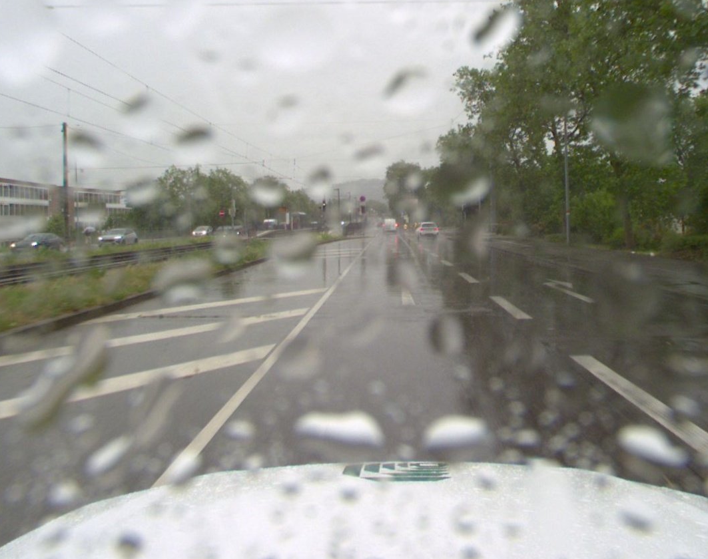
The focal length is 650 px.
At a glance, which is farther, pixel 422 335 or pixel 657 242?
pixel 657 242

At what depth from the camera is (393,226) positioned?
7599 centimetres

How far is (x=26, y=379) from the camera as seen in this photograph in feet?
22.1

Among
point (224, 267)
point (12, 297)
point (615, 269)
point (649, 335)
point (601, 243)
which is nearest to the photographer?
point (649, 335)

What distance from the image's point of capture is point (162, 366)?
22.9ft

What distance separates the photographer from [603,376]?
20.7 ft

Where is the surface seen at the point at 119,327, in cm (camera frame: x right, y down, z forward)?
(-415, 79, 1192)

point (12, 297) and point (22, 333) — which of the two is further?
point (12, 297)

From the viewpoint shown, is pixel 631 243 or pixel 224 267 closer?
pixel 224 267

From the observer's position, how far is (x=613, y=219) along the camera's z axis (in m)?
30.1

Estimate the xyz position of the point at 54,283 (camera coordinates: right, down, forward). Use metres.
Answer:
(-5.59, 0.04, 12.53)

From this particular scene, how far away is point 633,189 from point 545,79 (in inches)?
241

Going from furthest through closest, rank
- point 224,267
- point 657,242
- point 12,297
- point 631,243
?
point 631,243 > point 657,242 > point 224,267 > point 12,297

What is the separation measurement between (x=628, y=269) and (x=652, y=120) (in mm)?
11252

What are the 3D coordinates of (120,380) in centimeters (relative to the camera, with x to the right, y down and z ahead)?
(-227, 94, 657)

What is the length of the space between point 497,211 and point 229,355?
59387mm

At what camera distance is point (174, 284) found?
14.9m

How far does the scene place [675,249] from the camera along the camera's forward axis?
20950 millimetres

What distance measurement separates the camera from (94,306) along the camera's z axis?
1105cm

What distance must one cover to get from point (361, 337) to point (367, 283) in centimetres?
5750

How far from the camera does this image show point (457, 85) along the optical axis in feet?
152

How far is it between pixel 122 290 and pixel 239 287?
7623 mm

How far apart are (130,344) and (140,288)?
489cm
